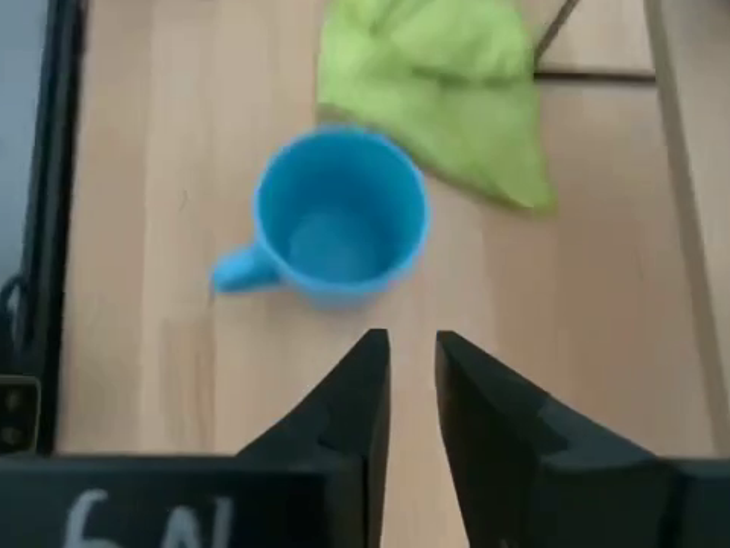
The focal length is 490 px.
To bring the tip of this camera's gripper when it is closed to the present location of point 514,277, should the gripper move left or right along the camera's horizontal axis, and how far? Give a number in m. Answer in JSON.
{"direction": "right", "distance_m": 0.096}

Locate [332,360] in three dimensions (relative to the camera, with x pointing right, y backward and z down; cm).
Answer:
(-2.1, -32.1, 5.6)

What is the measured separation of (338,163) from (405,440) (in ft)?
0.580

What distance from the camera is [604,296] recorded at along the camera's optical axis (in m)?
0.353

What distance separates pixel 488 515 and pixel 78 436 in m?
0.299

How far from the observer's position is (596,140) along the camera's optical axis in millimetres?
382

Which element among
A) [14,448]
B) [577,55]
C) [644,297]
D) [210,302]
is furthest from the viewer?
[577,55]

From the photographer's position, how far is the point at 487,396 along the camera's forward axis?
0.076 m

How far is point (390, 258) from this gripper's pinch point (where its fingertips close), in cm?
20.3

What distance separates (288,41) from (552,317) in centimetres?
28.1

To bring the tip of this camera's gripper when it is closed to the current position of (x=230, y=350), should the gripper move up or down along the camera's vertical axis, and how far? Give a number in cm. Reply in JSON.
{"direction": "down", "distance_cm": 3.1}

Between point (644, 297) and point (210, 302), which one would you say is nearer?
point (210, 302)

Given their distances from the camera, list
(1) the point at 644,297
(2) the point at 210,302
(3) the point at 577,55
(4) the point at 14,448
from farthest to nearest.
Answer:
(3) the point at 577,55
(1) the point at 644,297
(2) the point at 210,302
(4) the point at 14,448

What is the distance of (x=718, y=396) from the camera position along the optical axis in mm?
194

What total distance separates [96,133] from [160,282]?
0.387ft

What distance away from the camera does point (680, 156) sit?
22.1 centimetres

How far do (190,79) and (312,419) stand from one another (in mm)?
352

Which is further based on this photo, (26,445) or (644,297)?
(644,297)

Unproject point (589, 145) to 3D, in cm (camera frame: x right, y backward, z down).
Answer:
(17.3, -38.1, -9.9)

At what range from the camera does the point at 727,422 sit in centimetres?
19.1

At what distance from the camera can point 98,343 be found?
1.011 ft

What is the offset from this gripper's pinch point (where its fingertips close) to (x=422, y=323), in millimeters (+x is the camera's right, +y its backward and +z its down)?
(29, -224, 15)

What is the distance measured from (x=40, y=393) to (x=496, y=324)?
28.8 centimetres

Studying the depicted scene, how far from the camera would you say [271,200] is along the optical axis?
0.876 ft

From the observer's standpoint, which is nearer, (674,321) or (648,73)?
(674,321)

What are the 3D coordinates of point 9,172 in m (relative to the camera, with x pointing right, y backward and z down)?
(-0.761, -1.042, -0.217)

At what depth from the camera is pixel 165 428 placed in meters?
0.301
